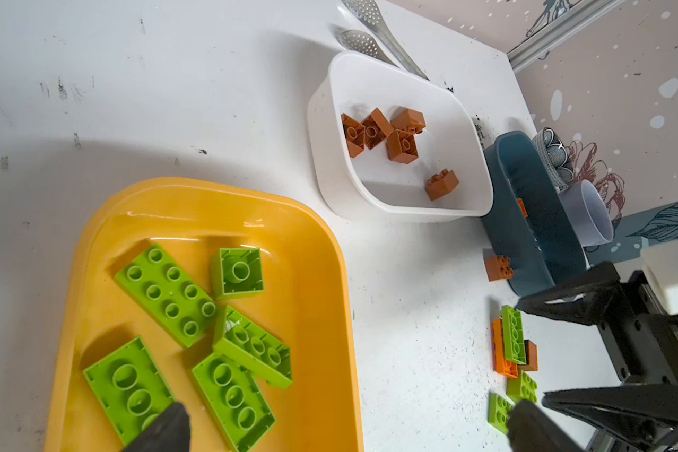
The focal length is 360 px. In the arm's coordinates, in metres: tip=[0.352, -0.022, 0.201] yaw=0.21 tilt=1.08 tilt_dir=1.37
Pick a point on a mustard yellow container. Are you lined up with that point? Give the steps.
Mustard yellow container: at (338, 287)
Going straight down, the gripper lands at: (168, 416)
Gap right in the image ~ 0.086 m
Gap up in the image ~ 0.077 m
Image right, in the arm's axes = (cos(yaw), sin(yaw)) = (cos(0.21), sin(0.21)) = (0.978, 0.208)
Image up, in the arm's axes = (-sin(yaw), cos(yaw)) = (-0.208, 0.978)
Move = gap right * image right + gap up * image up = 0.086 * (0.978, 0.208) + 0.077 * (-0.208, 0.978) = (0.068, 0.093) m
Goal = tip + move = (0.352, -0.022) + (0.068, 0.093) = (0.420, 0.071) m
Distance to move = sqrt(0.068**2 + 0.093**2) = 0.115 m
Lined up (within 0.02 m)? 0.115 >= 0.02, so no
